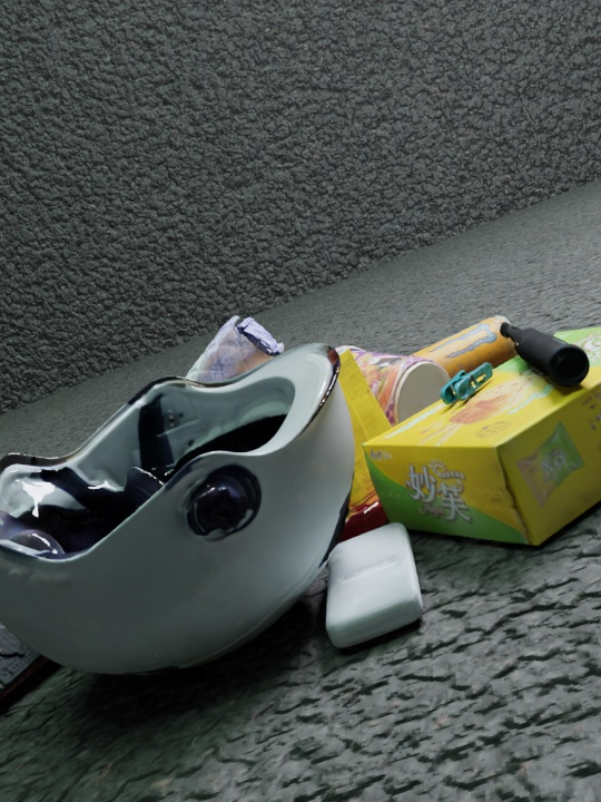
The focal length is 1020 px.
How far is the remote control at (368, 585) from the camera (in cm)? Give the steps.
Opposite edges: (375, 529), (375, 639)
Actual size parallel to the image plane ≈ 6.7 cm
Size in pixels = 639 − 529 = 110 px
Depth = focal length × actual size ÷ size in pixels = 1020 × 6.7 ÷ 110 = 62.1 cm
